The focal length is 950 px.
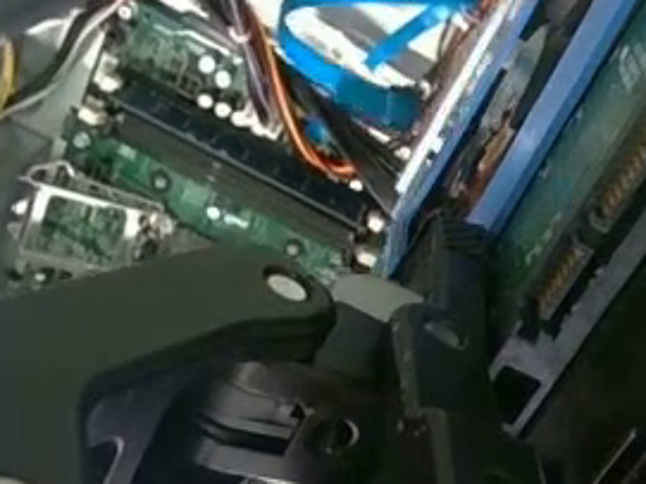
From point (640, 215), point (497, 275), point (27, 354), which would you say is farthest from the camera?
point (497, 275)

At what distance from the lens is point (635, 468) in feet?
0.401

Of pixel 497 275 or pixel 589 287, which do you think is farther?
pixel 497 275

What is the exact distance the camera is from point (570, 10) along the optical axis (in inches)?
6.45

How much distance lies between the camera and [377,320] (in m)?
0.118

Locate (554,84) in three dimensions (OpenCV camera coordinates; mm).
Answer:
(37, -25, 150)

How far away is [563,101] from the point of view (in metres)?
0.145

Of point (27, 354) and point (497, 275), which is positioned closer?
point (27, 354)

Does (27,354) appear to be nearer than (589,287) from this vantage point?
Yes

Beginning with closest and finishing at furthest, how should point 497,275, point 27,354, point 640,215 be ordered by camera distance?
point 27,354, point 640,215, point 497,275

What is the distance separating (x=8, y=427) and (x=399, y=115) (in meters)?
0.223

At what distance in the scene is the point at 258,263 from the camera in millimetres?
113

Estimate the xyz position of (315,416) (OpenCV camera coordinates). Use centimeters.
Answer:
(-0.1, 2.0, 10.9)

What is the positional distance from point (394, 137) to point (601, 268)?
12.56 inches

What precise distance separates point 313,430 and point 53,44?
1.399ft

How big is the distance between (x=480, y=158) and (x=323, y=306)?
0.246 feet

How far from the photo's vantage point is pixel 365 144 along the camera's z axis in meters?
0.422

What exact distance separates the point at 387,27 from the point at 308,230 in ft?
0.355

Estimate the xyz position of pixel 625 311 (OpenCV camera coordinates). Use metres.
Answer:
(0.038, 0.008, 0.114)

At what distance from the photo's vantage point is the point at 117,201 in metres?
0.513

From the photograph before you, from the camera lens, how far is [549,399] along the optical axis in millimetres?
120

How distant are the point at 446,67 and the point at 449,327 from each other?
0.940ft

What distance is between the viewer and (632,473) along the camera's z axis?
0.401 feet
